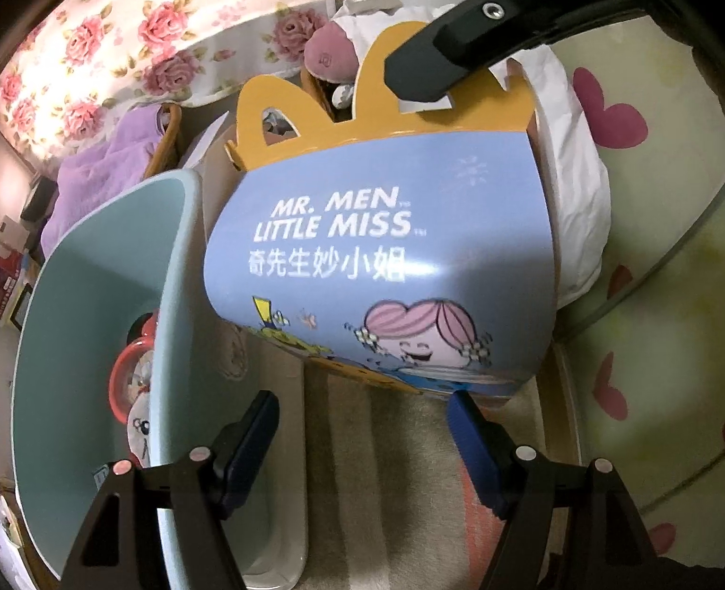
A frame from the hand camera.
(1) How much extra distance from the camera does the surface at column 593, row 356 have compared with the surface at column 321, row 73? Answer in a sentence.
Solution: The surface at column 593, row 356 sits 15.2 cm further back.
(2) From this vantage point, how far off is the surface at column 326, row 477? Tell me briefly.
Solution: 20.2 cm.
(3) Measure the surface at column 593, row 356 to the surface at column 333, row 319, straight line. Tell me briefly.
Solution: Roughly 85.7 cm in a straight line.
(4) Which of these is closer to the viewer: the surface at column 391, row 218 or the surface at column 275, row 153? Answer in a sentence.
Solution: The surface at column 391, row 218 is in front.
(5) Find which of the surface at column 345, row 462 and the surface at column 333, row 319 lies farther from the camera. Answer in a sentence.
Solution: That's the surface at column 345, row 462.
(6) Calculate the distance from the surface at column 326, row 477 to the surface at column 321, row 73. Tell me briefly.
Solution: roughly 65.9 cm
